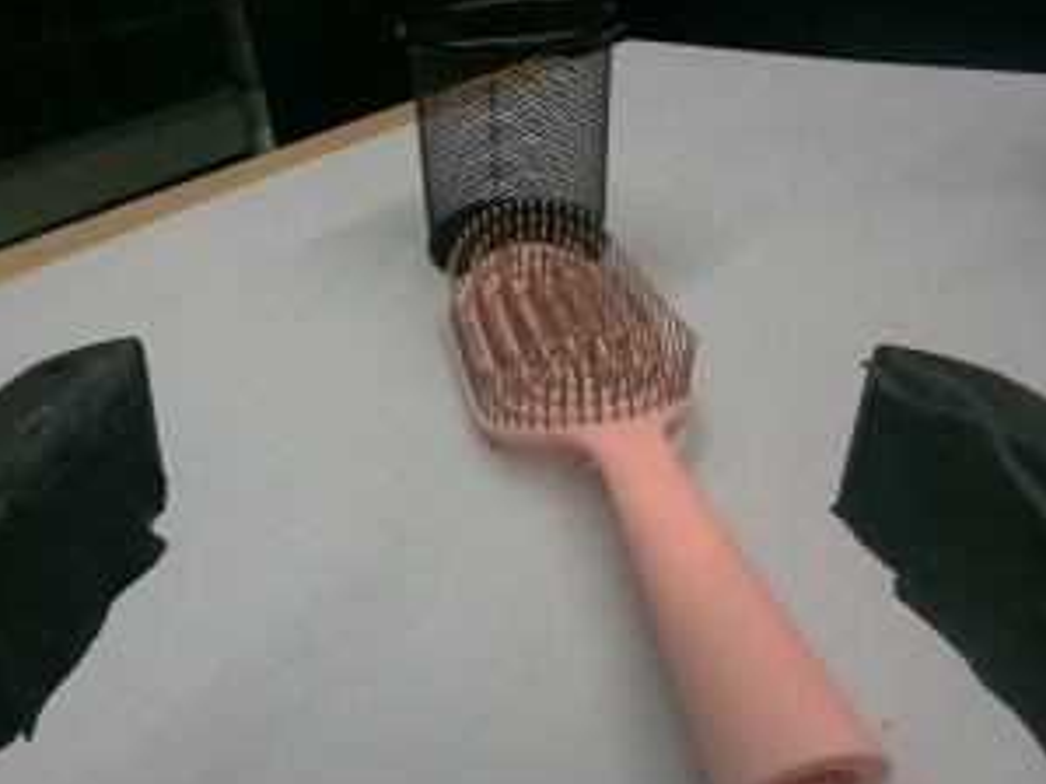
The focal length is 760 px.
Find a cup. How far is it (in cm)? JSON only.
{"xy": [512, 54], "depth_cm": 27.4}
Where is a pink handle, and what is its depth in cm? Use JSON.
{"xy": [788, 747], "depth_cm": 12.3}
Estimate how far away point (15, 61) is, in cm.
152.1
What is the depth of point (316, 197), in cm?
43.7
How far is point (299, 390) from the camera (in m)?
0.279
